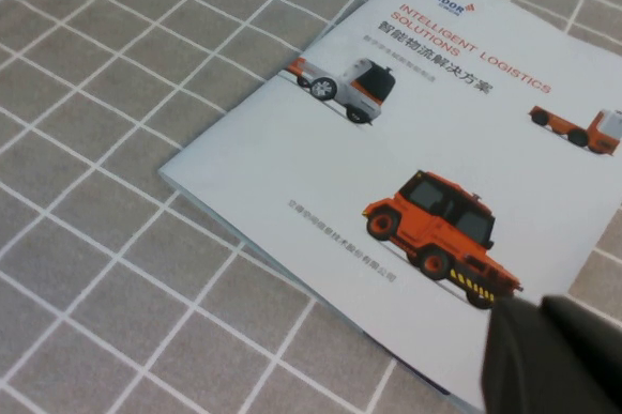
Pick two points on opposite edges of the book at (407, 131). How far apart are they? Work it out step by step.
Actual size ~ 21.9 cm
Edges: (303, 52), (583, 264)
Size in pixels = sqrt((583 - 303)**2 + (264 - 52)**2) = 351 px
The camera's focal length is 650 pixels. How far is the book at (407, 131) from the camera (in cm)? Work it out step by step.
Distance from the camera = focal length * actual size / size in pixels = 650 * 21.9 / 351 = 40.6 cm
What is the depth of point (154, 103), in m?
0.408
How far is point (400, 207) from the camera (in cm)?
37.8
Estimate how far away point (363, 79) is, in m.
0.438
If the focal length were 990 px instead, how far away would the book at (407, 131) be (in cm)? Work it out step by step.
Distance from the camera = focal length * actual size / size in pixels = 990 * 21.9 / 351 = 61.8 cm
